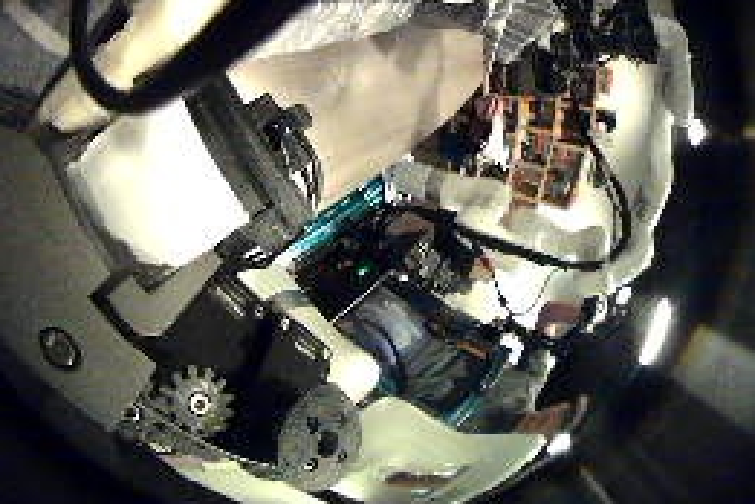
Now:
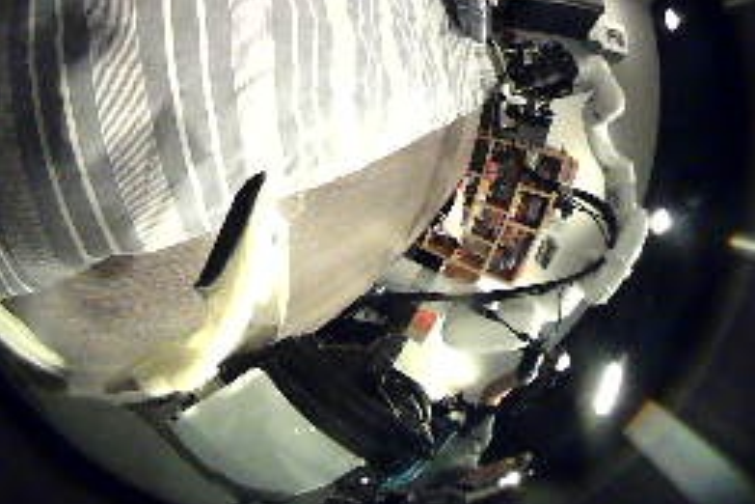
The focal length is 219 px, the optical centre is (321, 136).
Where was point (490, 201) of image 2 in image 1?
[533, 124]
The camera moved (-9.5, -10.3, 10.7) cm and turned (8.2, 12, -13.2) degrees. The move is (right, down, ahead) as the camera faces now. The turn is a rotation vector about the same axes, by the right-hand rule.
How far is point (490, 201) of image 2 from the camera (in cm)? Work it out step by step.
Same point in image 1: (533, 124)
Lens distortion: too large to triangulate
Depth by eye ≈ 192.3 cm
